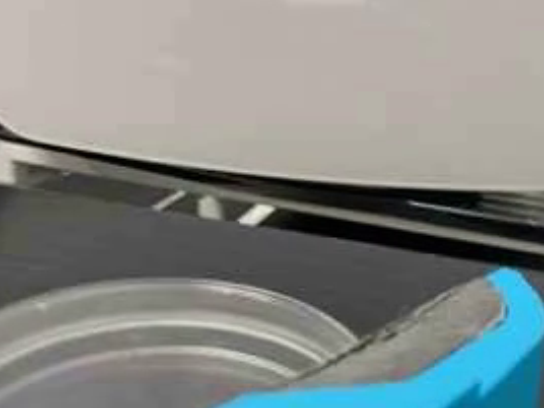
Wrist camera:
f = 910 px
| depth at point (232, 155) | 16 in. |
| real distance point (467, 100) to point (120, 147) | 6 in. |
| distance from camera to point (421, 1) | 14 in. |
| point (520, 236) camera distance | 15 in. |
